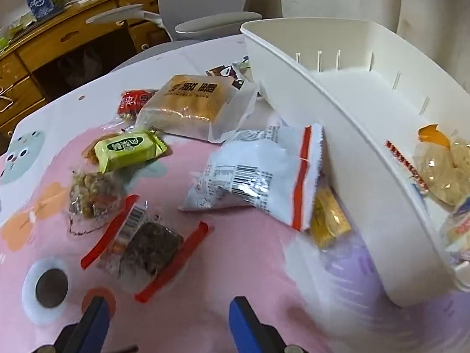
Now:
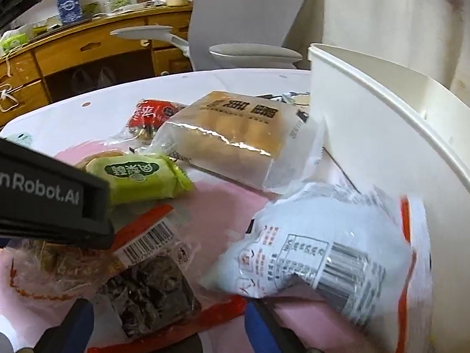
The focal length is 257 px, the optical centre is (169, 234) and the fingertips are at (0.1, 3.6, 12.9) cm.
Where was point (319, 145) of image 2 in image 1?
[252, 103]
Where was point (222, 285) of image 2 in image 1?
[190, 205]
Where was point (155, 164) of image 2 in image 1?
[140, 138]
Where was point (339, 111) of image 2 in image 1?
[267, 75]
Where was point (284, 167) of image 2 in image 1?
[221, 125]
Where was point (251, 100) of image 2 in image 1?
[200, 80]
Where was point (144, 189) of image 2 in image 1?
[135, 155]
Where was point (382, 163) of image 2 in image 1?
[298, 107]
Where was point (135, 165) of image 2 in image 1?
[126, 141]
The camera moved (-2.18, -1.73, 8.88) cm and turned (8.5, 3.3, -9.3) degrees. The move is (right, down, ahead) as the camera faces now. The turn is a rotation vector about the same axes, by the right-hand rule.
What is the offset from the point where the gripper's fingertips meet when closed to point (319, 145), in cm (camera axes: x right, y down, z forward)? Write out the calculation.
In image 1: (252, 103)
Lens distortion: too large to triangulate
Depth ≈ 15.7 cm
Right of the camera ≈ 11.1 cm
Down from the camera ≈ -6.5 cm
Offset = (right, down, depth) - fingertips = (11.1, -6.5, 15.7) - (0.1, 3.6, 12.9) = (11.0, -10.1, 2.8) cm
Would the fingertips close on that exact spot? no
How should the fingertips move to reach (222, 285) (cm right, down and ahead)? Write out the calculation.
In image 1: (190, 205)
Lens distortion: small
Corrected for the turn = (190, 205) rotated by (-8.5, -3.3, 9.3) degrees = (176, 246)
Parallax in x = 176 - 222 = -46 px
Pixels from centre = 176 - 169 = 7 px
Depth = (focal length · move right - pixels from centre · move ahead) / parallax = (257 · (-2.18) - 7 · 8.88) / (-46) = (-560.26 - 62.16) / (-46) = -622.42 / (-46) = 13.5 cm
Right of the camera ≈ 2.9 cm
Down from the camera ≈ 2.8 cm
Offset = (right, down, depth) - fingertips = (2.9, 2.8, 13.5) - (0.1, 3.6, 12.9) = (2.8, -0.8, 0.6) cm
Would the fingertips close on that exact spot? maybe
